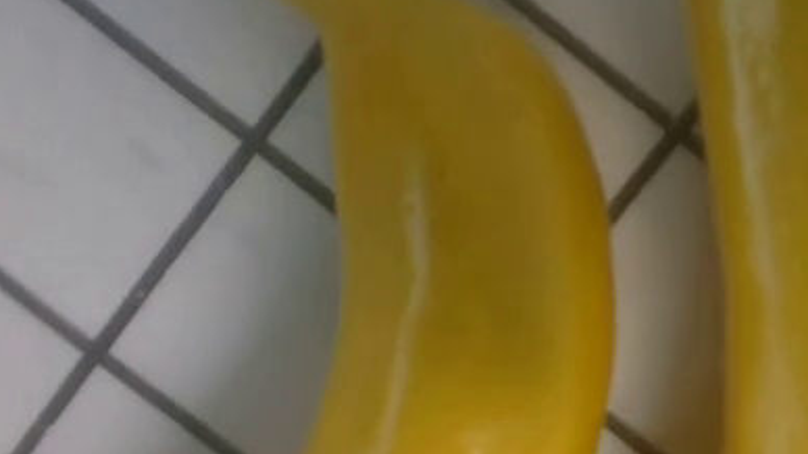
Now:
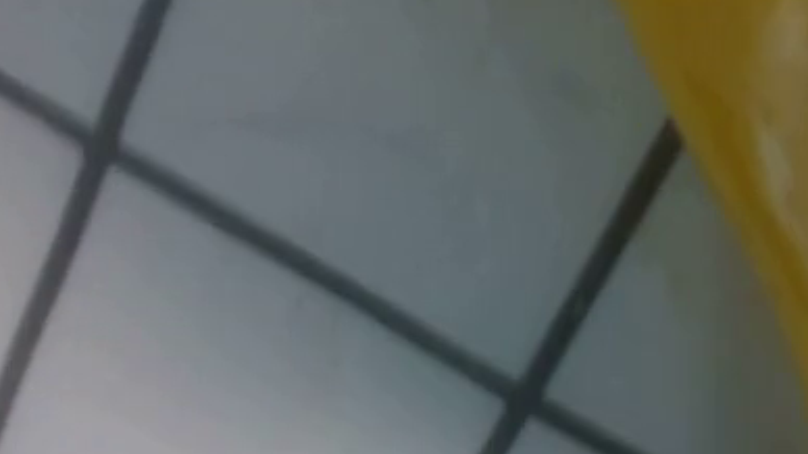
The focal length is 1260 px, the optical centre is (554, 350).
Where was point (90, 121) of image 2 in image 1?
out of view
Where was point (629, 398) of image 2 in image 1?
[167, 361]
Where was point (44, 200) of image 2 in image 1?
out of view
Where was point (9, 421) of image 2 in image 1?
out of view
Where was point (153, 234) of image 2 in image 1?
out of view
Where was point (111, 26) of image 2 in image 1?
out of view
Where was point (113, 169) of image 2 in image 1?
out of view
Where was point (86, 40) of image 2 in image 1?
out of view
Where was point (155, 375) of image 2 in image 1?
out of view
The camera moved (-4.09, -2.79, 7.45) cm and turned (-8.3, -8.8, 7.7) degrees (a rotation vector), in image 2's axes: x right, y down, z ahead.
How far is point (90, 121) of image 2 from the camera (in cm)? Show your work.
In image 1: out of view, so can't triangulate
Depth ≈ 14.4 cm
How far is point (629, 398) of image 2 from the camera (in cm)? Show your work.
In image 1: (167, 361)
Lens distortion: small
Corrected for the turn = (167, 361) rotated by (8.3, 8.8, -7.7) degrees = (361, 218)
Parallax in x = 361 - 629 = -268 px
Pixels from centre = 361 - 554 = -193 px
Depth = (focal length × move right - pixels from centre × move ahead) / parallax = (1260 × (-4.09) - (-193) × 7.45) / (-268) = (-5153.4 - (-1437.85)) / (-268) = -3715.55 / (-268) = 13.9 cm
